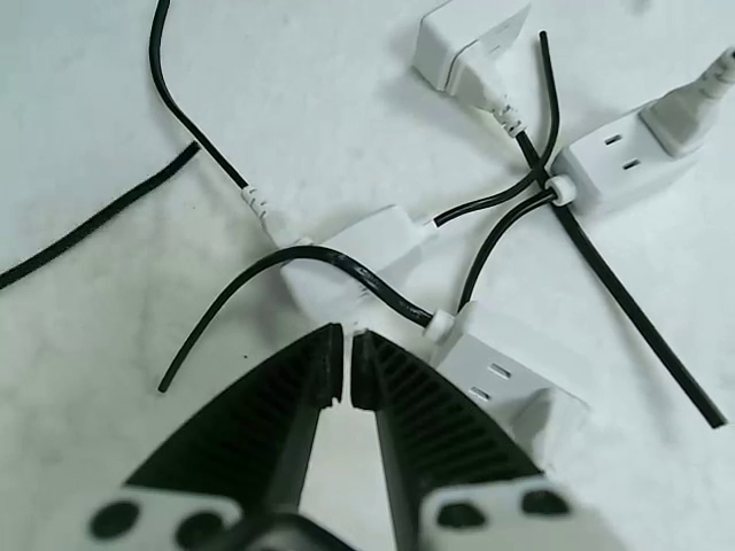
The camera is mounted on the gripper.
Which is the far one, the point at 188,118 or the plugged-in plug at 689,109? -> Looks like the point at 188,118.
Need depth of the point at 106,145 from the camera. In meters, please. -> Approximately 0.240 m.
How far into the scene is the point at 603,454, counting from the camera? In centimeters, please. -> About 18.4 cm.
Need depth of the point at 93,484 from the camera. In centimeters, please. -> Depth: 19.2 cm.
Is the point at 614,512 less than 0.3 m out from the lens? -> Yes.
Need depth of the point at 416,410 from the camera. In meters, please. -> 0.104 m from the camera.
